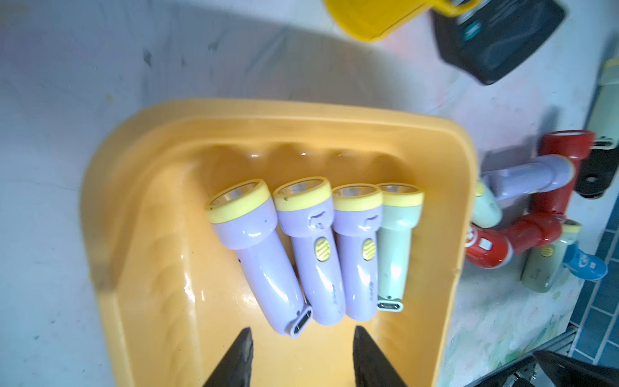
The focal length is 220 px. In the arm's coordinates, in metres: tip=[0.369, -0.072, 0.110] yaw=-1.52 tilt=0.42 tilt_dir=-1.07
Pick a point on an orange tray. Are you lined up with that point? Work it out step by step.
Orange tray: pixel (111, 201)
Spot straight below the gripper: (267, 256)
Offset right in the picture ≈ -0.071 m
Offset up in the picture ≈ 0.052 m
Picture right, in the arm's axes = (cos(yaw), sin(yaw)) = (cos(-1.52), sin(-1.52)) = (0.051, -0.999)
Picture up, in the arm's axes = (-sin(yaw), cos(yaw)) = (0.999, 0.051)
Move = offset right × picture right + offset up × picture up = -0.071 × (0.051, -0.999) + 0.052 × (0.999, 0.051) = (0.048, 0.074) m
Target = tip + move = (0.369, -0.072) + (0.048, 0.074) = (0.417, 0.002) m
Length of the move = √(0.048² + 0.074²) = 0.088 m
Lined up (within 0.02 m)? 0.088 ≥ 0.02, so no
